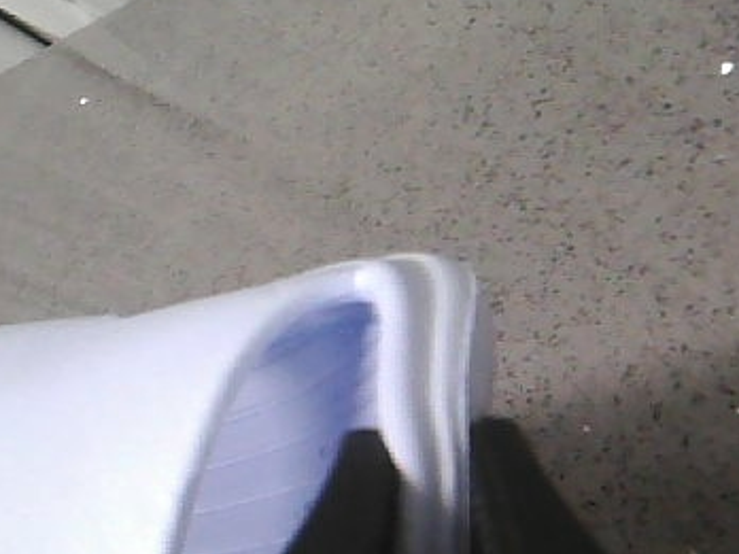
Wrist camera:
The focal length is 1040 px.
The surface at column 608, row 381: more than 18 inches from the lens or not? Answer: no
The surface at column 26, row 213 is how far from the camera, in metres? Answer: 0.80 metres
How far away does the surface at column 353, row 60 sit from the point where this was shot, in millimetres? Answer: 543 millimetres
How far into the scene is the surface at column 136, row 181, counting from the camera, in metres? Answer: 0.68 metres
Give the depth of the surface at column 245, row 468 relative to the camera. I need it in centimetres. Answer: 14 centimetres
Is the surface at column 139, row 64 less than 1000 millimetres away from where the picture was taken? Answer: yes
